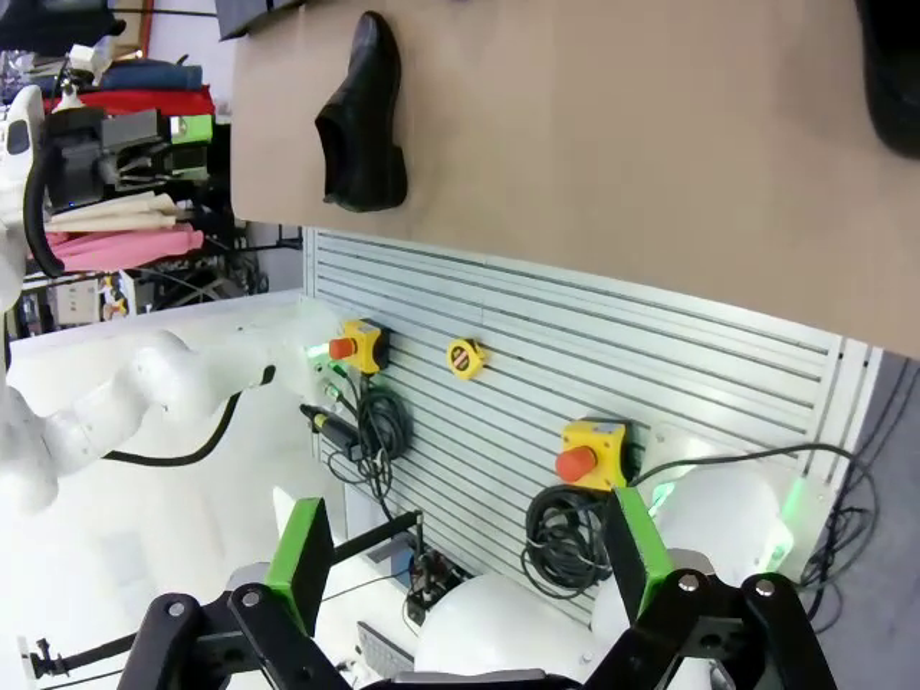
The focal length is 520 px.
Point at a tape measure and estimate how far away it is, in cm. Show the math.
Location: (465, 352)
Edges: (466, 339), (466, 378)
Span in pixels = 378 - 339 = 39 px
Actual span ≈ 5.9 cm
Distance from the camera = focal length · actual span / span in pixels = 520 · 5.9 / 39 = 78.7 cm
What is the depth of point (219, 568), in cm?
208.9
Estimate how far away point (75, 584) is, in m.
1.545
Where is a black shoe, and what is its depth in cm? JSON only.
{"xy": [365, 166], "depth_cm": 56.9}
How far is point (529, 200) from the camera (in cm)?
51.0
